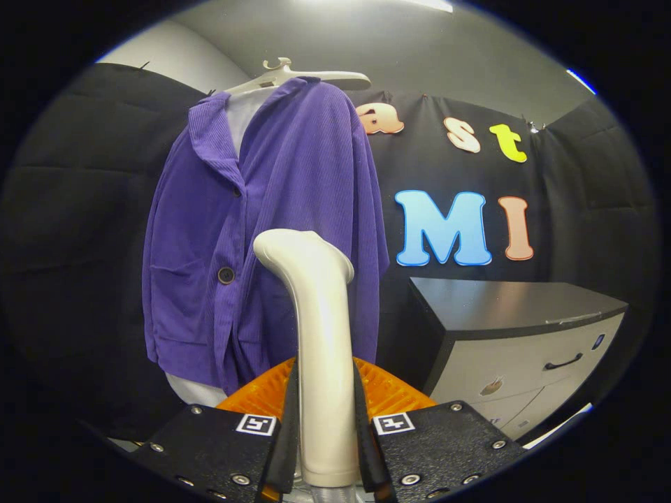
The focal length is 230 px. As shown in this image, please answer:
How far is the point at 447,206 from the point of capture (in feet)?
2.455

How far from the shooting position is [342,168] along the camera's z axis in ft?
0.879

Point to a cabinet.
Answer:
[520, 335]

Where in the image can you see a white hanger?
(303, 75)

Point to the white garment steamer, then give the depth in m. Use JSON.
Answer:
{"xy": [321, 335], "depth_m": 0.116}

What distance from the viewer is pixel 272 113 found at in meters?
0.270

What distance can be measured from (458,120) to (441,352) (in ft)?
3.573

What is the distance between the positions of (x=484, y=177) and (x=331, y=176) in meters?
0.795

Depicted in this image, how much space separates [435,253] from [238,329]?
689 mm

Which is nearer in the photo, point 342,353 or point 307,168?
point 342,353

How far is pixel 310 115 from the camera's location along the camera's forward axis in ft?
0.888

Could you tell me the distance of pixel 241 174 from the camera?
27.0cm

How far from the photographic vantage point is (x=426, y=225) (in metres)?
0.754

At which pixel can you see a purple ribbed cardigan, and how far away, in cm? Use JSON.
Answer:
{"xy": [294, 191], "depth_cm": 26.3}

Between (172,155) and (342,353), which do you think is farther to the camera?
(172,155)

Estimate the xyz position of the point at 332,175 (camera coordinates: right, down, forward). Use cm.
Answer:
(-0.3, -10.8, 26.7)

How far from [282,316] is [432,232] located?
2.162 feet

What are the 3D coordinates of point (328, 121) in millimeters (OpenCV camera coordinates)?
(-8, -208, 271)

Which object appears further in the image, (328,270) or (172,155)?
(172,155)

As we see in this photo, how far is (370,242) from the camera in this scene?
0.915 ft

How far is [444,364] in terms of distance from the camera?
0.235 meters
